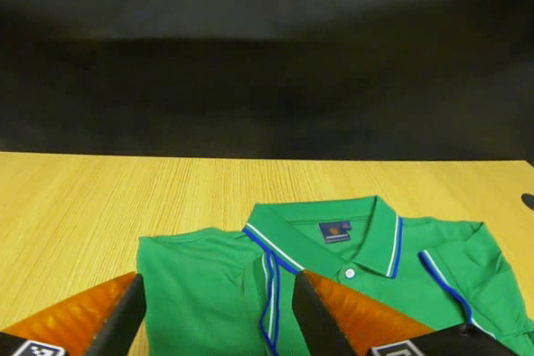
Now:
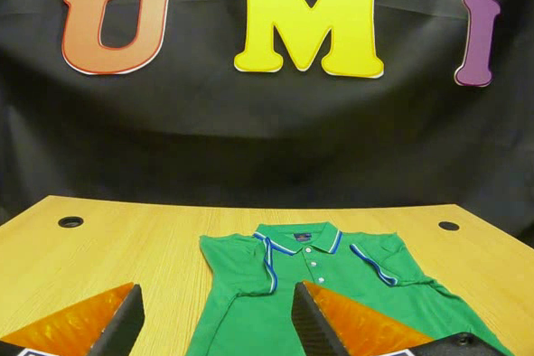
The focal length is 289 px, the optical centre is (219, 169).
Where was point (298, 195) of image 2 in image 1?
[328, 135]
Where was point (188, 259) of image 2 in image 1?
hidden
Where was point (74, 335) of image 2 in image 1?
on the gripper
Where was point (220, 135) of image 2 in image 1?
[185, 28]
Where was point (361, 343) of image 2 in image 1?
on the gripper
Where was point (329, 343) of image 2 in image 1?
on the gripper
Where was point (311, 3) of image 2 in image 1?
out of view
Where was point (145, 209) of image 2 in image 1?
[74, 165]
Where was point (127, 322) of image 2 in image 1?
on the gripper
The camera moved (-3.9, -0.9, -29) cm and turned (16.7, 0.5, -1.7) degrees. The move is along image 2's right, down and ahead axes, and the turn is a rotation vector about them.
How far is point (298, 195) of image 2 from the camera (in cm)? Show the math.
In image 1: (328, 135)
Lens distortion: too large to triangulate
Estimated depth ≈ 67.4 cm
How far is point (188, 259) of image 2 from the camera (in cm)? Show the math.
In image 1: hidden, so can't triangulate
Estimated depth ≈ 45.0 cm
